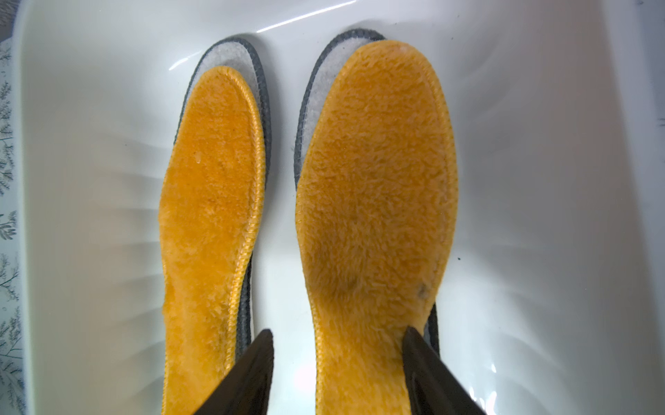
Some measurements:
gripper lateral delta to the insole near (377,185): Right: 1.9 cm.
